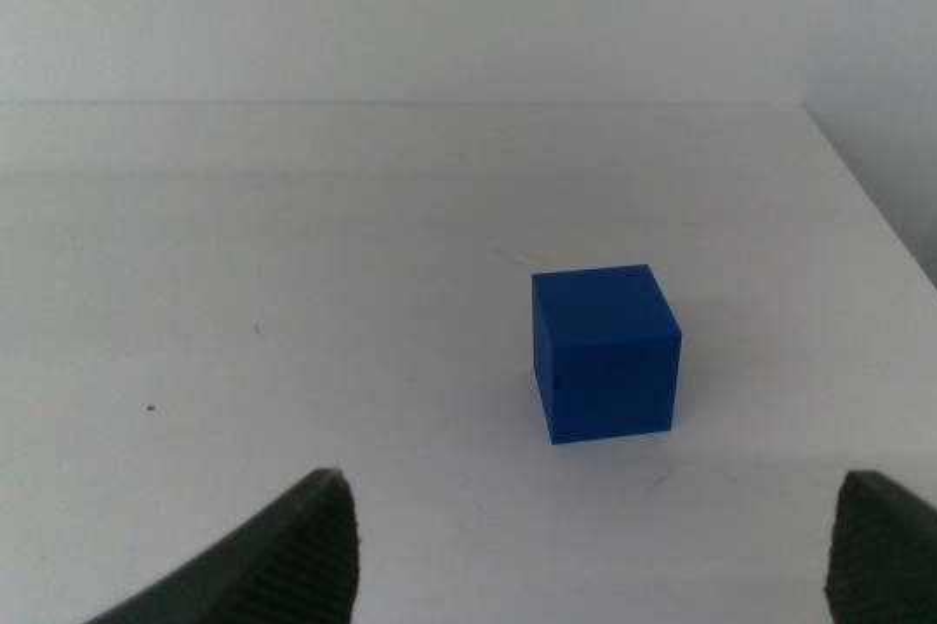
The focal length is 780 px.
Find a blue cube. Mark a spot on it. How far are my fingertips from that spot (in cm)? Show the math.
Where the fingertips would meet: at (593, 528), depth ≈ 11.9 cm
Blue cube: at (602, 353), depth ≈ 28.8 cm
Ahead = object depth - fingertip depth = 28.8 - 11.9 = 16.9 cm
Right of the fingertips ≈ 1.4 cm
Down from the fingertips ≈ -1.9 cm
Straight-line distance = √(ahead² + right² + down²) = √(16.9² + 1.4² + (-1.9)²) = 17.1 cm
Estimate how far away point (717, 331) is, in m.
0.376
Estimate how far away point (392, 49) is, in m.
0.605
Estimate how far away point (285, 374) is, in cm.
35.0
